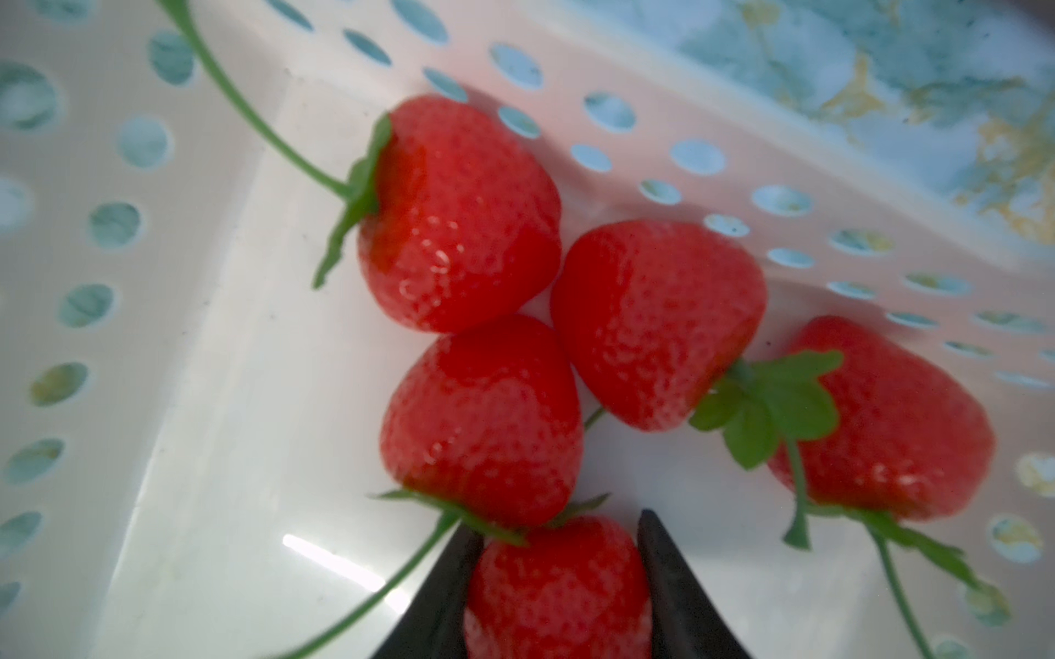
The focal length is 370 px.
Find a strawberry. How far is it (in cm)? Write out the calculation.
Position in the image: (556, 588)
Edges: (468, 587), (648, 587)
Size in pixels = 648 - 468 = 180 px
Actual size ~ 3.6 cm
Depth = focal length * actual size / size in pixels = 370 * 3.6 / 180 = 7.4 cm
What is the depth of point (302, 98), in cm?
8.5
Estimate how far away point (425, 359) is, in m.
0.074
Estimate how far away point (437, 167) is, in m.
0.063
